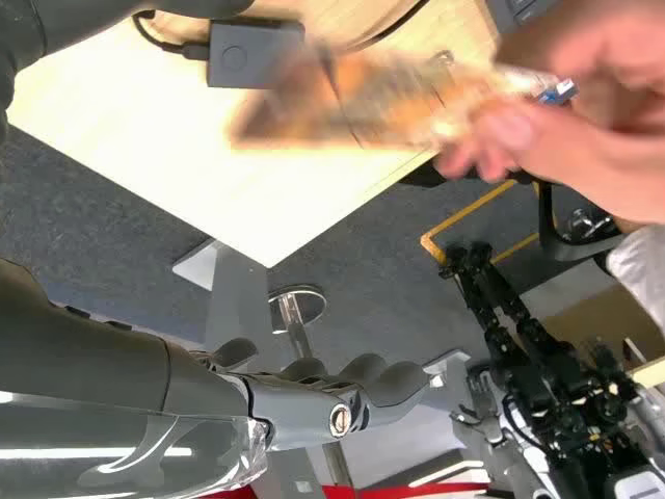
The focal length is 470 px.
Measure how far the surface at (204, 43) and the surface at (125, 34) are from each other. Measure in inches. 2.2 in
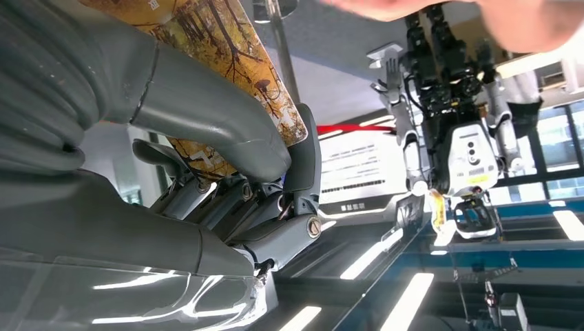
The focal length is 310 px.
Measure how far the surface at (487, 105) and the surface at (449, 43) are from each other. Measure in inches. 23.6 in
